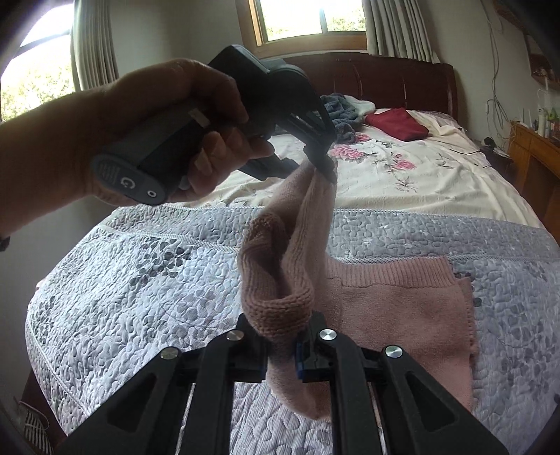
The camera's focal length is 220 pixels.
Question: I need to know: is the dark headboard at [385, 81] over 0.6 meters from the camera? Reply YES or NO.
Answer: YES

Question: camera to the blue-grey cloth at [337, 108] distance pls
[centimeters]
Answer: I'd estimate 106.5 centimeters.

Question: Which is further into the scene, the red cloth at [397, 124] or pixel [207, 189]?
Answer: My answer is the red cloth at [397, 124].

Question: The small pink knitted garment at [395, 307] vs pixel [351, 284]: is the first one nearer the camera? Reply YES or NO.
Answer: YES

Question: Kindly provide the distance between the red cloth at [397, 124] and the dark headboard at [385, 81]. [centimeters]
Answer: Looks like 58.6 centimeters.

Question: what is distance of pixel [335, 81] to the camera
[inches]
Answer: Approximately 49.8 inches.

